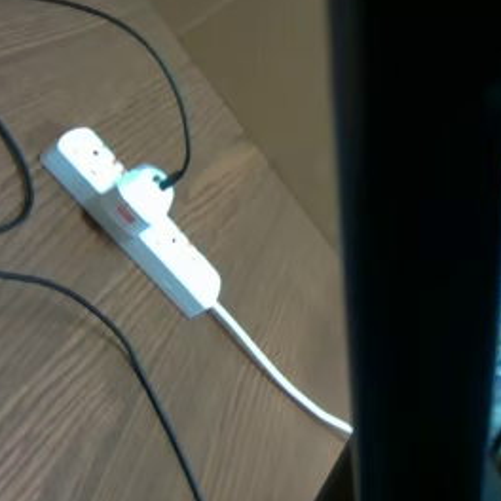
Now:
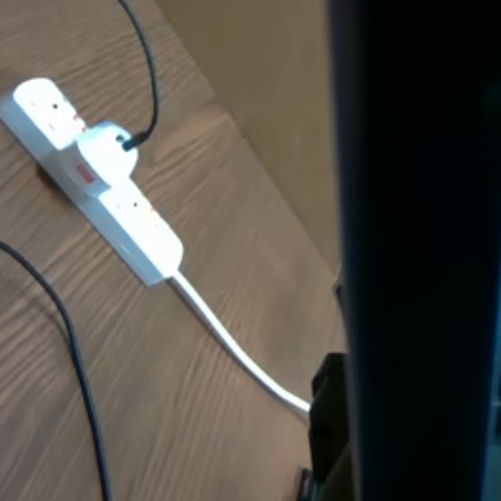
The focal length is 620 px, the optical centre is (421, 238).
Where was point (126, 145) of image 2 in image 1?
[162, 184]
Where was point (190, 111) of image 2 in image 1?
[220, 147]
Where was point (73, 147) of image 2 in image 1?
[113, 189]
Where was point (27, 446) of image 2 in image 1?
[86, 475]
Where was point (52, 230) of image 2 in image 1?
[98, 269]
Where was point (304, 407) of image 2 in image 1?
[344, 427]
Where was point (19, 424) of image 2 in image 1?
[78, 454]
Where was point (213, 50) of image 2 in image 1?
[239, 88]
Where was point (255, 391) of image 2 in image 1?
[296, 415]
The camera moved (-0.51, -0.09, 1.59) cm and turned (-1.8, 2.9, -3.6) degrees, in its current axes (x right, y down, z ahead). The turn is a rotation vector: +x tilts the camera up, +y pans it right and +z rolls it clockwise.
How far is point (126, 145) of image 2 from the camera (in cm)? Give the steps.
In image 1: (162, 184)
Lens distortion: small
Corrected for the turn = (162, 184) rotated by (1.8, -2.9, 3.6) degrees = (128, 145)
Disparity in x = 128 - 126 = 2 px, too small to triangulate
Estimated depth: about 54.3 cm
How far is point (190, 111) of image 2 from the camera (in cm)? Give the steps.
In image 1: (220, 147)
Lens distortion: small
Corrected for the turn = (220, 147) rotated by (1.8, -2.9, 3.6) degrees = (190, 111)
Disparity in x = 190 - 190 = 0 px, too small to triangulate
Estimated depth: about 81.8 cm
